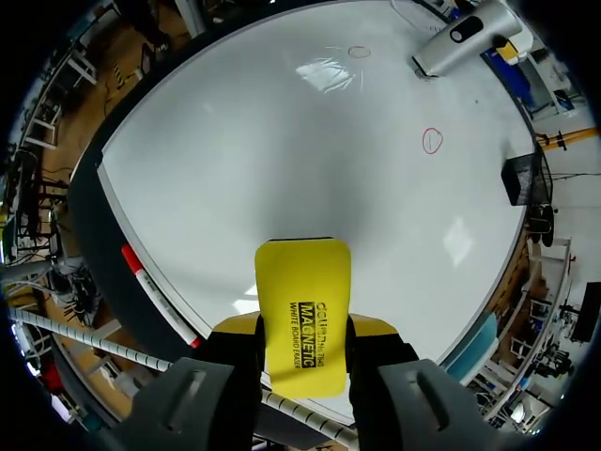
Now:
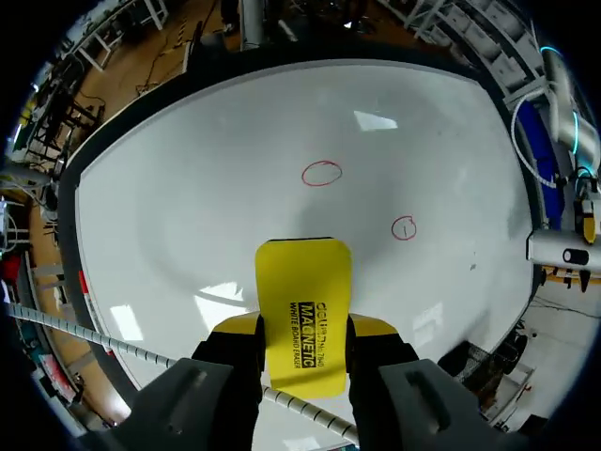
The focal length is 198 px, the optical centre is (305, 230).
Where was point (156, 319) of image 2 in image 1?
[268, 207]
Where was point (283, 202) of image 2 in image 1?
[347, 66]
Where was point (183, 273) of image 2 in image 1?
[292, 131]
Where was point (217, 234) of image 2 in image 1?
[312, 92]
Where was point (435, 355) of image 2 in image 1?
[496, 169]
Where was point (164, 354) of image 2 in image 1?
hidden
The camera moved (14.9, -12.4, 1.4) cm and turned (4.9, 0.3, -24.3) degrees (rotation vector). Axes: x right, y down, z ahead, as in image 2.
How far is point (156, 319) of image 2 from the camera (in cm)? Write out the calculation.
In image 1: (268, 207)
Lens distortion: too large to triangulate
Depth by eye ≈ 16.6 cm
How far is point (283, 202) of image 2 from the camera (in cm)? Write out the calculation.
In image 1: (347, 66)
Lens distortion: too large to triangulate
Depth by eye ≈ 18.5 cm
